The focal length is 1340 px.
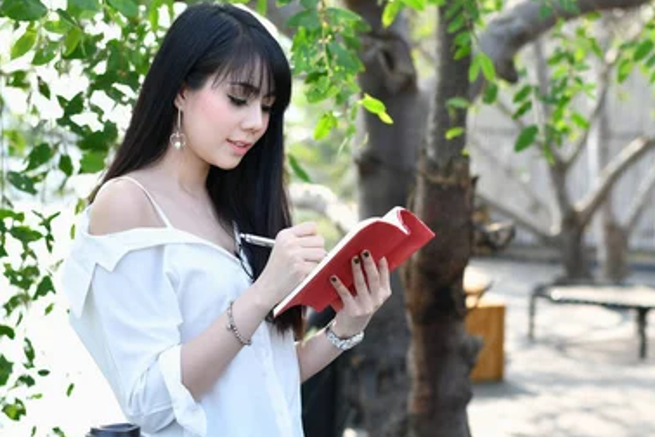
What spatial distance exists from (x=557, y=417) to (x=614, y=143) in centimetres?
1313

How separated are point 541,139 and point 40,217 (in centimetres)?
271

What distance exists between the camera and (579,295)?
11.8 meters

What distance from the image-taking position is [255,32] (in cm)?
219

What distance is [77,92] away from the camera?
345cm

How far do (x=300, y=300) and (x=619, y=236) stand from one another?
546 inches

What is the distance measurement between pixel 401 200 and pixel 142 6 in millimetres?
2669

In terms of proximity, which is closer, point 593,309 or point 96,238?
point 96,238

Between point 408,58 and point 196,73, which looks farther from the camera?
point 408,58

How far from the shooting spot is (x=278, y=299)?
2.02 metres

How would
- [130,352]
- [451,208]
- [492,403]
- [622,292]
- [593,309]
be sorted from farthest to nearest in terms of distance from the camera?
[593,309], [622,292], [492,403], [451,208], [130,352]

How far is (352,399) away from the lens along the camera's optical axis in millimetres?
6338

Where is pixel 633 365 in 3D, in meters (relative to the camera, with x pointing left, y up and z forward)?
(-2.51, -1.20, 11.10)

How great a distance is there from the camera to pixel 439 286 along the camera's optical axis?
5.17m

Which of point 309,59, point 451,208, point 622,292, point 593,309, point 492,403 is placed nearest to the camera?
point 309,59

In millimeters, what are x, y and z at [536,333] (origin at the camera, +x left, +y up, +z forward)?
(-1983, -1095, 12827)

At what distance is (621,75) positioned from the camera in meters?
5.24

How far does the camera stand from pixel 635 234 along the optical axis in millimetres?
21121

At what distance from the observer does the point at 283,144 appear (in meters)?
2.32

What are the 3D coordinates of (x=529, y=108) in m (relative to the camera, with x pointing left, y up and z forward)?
(-0.76, 0.41, 5.08)

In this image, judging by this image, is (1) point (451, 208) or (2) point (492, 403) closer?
(1) point (451, 208)

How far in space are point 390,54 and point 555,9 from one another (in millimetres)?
709

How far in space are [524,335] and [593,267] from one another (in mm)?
7400
